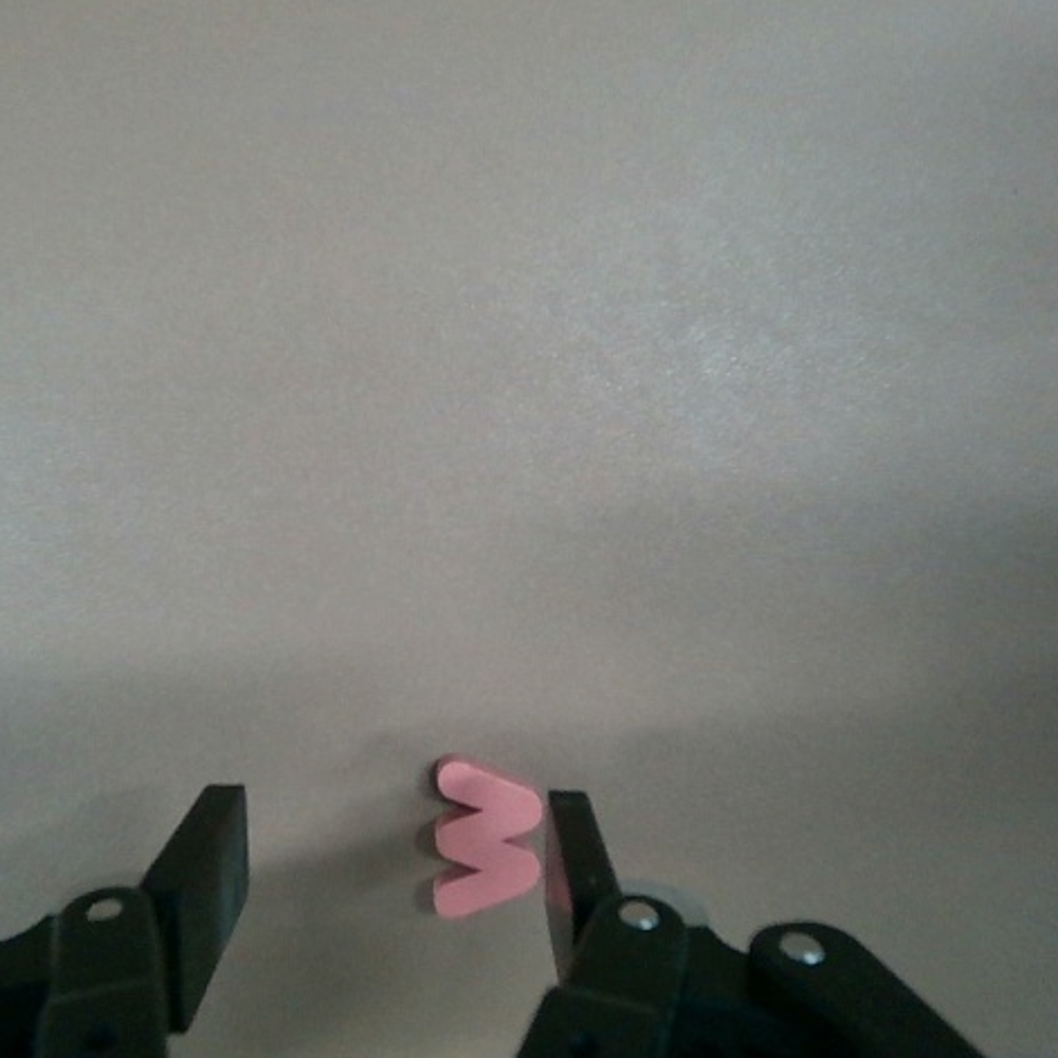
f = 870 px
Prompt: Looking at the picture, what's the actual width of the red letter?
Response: About 2.3 cm

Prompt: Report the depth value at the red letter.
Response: About 19.8 cm

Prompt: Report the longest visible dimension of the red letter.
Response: About 3.2 cm

